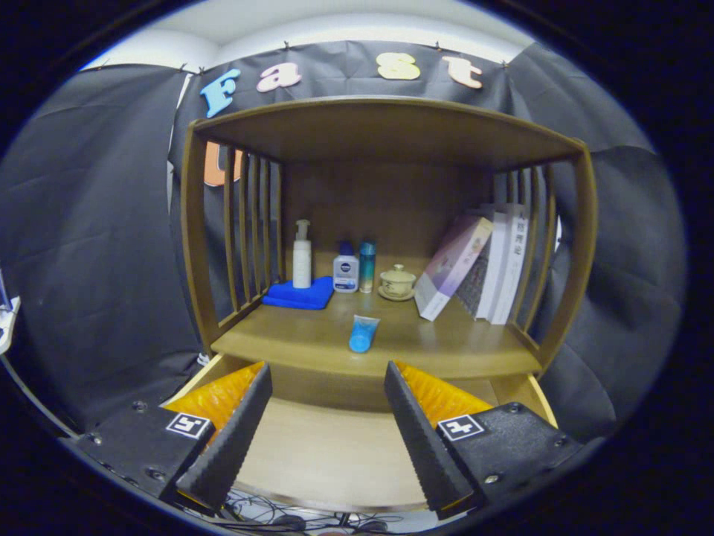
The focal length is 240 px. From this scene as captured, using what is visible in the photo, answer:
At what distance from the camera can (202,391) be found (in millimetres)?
87

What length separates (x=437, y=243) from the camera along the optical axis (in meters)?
0.562

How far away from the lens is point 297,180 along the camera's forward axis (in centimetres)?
55.8

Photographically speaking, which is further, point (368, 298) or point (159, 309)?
point (159, 309)

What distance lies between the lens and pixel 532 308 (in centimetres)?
32.9

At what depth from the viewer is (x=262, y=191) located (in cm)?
49.5

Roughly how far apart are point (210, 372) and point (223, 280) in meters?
0.877

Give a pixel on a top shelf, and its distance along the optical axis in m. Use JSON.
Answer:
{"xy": [387, 129], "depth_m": 0.312}

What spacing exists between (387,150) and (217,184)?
32.54 inches

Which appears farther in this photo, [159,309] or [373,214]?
[159,309]

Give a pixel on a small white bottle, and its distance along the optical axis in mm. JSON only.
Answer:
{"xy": [346, 272], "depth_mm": 561}

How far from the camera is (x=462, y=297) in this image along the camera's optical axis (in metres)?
0.519

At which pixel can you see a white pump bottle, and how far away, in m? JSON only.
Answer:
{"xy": [302, 254], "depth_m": 0.557}

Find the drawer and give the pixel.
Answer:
[328,454]

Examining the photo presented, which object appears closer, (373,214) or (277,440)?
(277,440)

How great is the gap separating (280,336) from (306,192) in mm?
402

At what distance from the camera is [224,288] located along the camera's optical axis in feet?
3.415

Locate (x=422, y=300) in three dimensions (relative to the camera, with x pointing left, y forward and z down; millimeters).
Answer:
(-135, 479, 76)

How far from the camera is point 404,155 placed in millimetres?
453

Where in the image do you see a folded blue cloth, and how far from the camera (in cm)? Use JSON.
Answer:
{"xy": [300, 294], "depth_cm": 48.9}

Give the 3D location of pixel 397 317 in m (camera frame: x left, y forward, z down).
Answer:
(-0.080, 0.454, 0.110)

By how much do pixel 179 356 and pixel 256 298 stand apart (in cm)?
99.1

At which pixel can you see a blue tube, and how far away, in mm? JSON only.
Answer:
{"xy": [363, 333], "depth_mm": 345}
